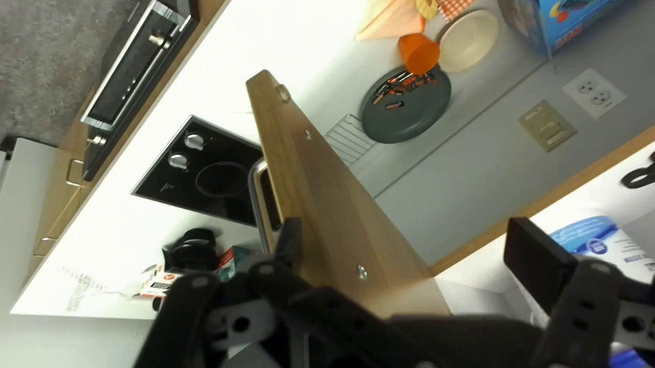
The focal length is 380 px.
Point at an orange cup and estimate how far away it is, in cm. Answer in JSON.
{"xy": [417, 47], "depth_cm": 80.6}
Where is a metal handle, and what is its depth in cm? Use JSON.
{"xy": [73, 160], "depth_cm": 133.8}
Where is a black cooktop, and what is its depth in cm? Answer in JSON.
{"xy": [194, 180], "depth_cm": 100.6}
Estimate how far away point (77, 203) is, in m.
1.15
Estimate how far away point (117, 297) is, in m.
1.36
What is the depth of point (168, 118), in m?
0.84
